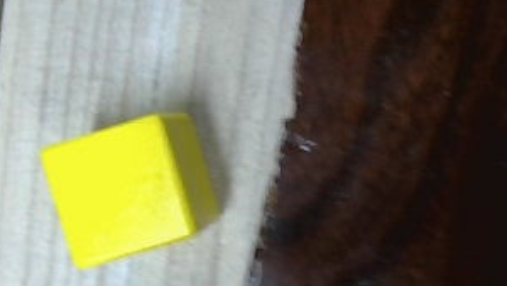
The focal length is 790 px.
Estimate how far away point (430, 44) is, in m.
0.24
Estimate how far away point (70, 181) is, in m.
0.28
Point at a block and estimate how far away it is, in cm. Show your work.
Position in the image: (129, 183)
Opposite edges: (113, 128), (150, 248)
Size in pixels = √((150 − 113)² + (248 − 128)²) = 126 px
True size ≈ 4.4 cm
Distance from the camera = focal length × true size ÷ size in pixels = 790 × 4.4 ÷ 126 = 27.6 cm
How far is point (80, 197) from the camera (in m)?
0.28
